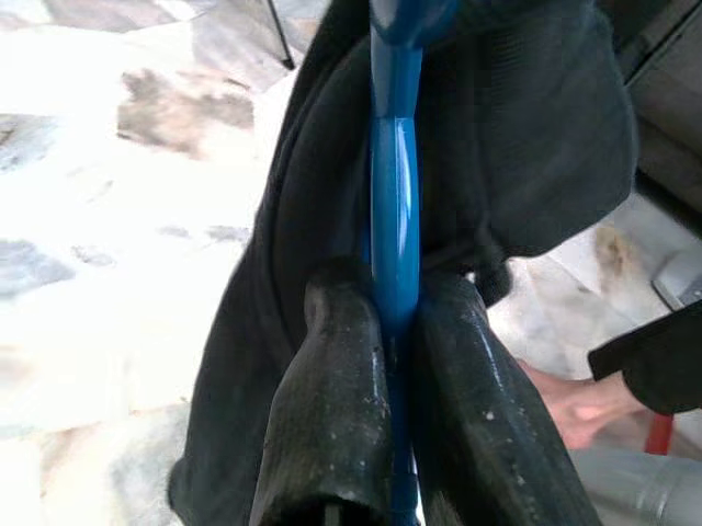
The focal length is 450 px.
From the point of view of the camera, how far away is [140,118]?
1.022 meters

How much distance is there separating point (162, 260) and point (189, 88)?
499 millimetres

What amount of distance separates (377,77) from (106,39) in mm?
1335

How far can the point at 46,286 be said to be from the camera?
78.4 centimetres

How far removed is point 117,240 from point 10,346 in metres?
0.250

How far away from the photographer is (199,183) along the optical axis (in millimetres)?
978

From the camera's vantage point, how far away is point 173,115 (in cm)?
105.2

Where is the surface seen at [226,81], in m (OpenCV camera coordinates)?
(-0.341, -0.474, 1.160)

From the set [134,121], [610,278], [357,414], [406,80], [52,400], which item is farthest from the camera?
[610,278]

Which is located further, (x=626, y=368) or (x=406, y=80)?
(x=626, y=368)

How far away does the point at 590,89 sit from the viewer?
0.131 metres

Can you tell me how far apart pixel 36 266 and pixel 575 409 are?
0.991 meters

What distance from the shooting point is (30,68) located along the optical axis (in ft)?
3.315

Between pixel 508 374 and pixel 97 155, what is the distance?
108.1cm

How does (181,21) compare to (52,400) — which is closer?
(52,400)

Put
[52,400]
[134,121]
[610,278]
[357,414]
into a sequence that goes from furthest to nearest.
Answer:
[610,278], [134,121], [52,400], [357,414]

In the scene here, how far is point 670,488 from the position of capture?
0.323 m

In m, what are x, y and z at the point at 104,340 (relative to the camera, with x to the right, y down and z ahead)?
(-0.439, 0.135, 0.769)

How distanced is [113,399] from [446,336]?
81.0 cm

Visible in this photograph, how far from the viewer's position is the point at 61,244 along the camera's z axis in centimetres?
82.9

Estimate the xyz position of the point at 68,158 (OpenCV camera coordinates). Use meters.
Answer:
(-0.602, -0.218, 0.922)

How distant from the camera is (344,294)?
7.9cm
